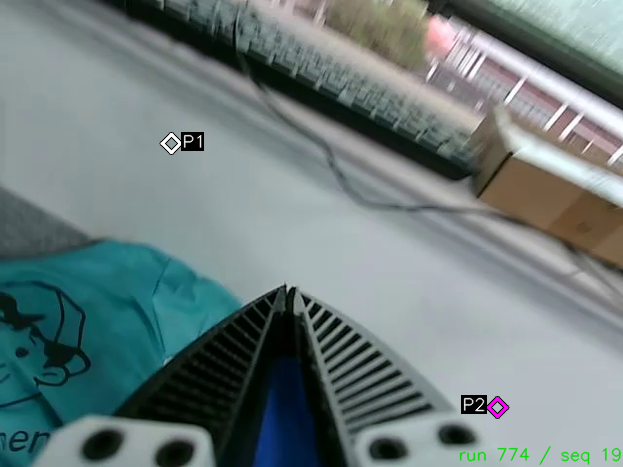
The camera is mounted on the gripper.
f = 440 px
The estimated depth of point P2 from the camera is 51.5 cm.
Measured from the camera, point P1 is 47.6 cm away.
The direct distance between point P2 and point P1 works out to 47.3 cm.
